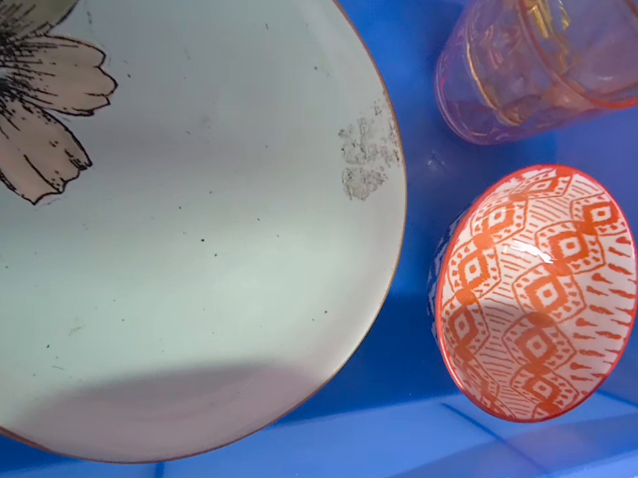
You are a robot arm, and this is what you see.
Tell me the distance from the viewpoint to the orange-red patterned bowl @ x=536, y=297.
around 265 mm
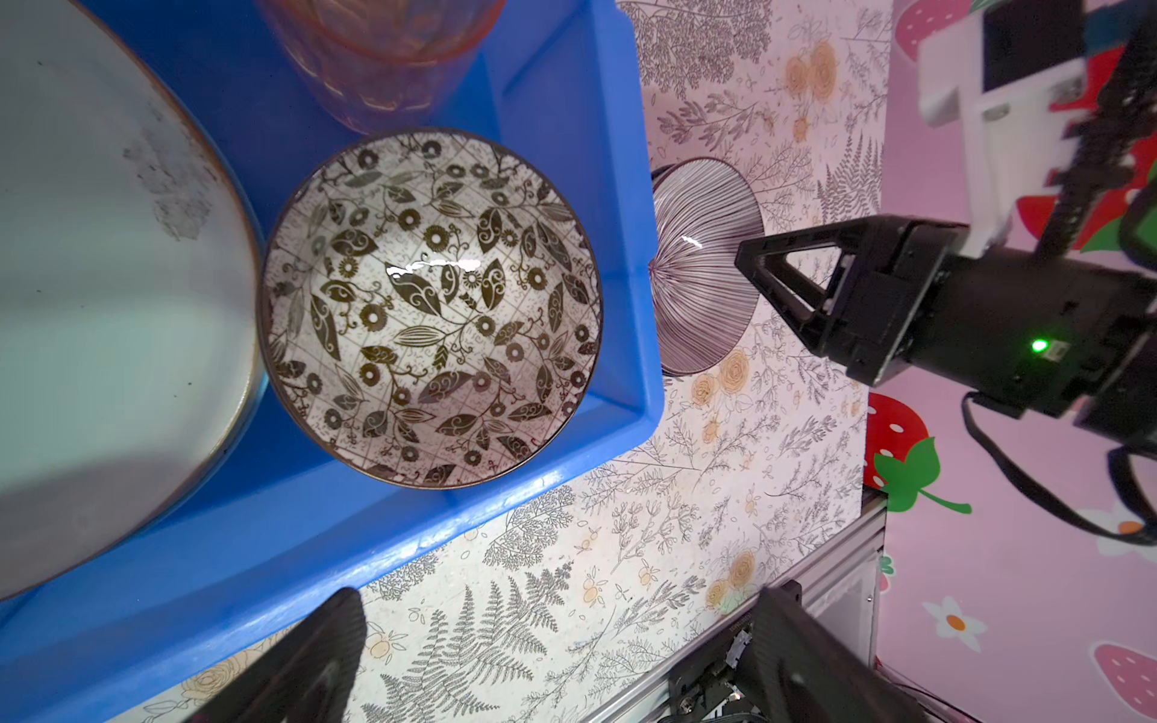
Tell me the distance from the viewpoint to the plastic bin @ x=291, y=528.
around 163 mm
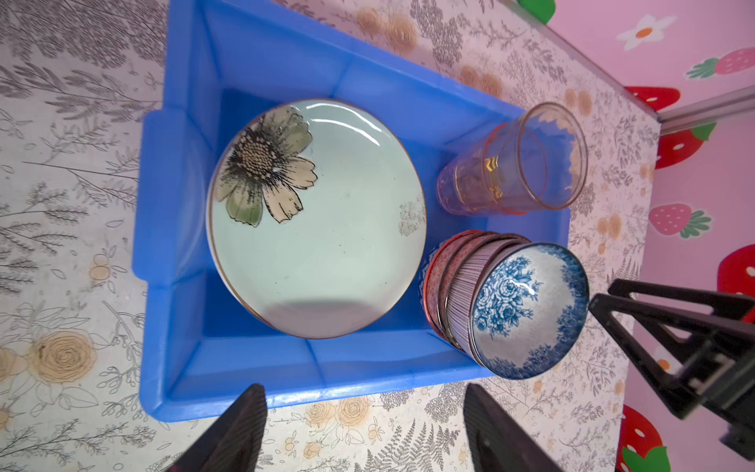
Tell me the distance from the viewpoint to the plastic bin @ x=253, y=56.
around 198 mm
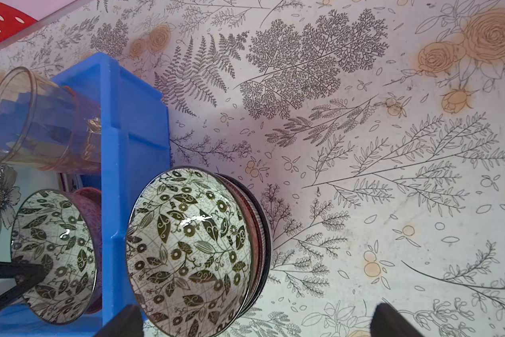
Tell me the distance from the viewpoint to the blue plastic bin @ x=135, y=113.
around 279 mm
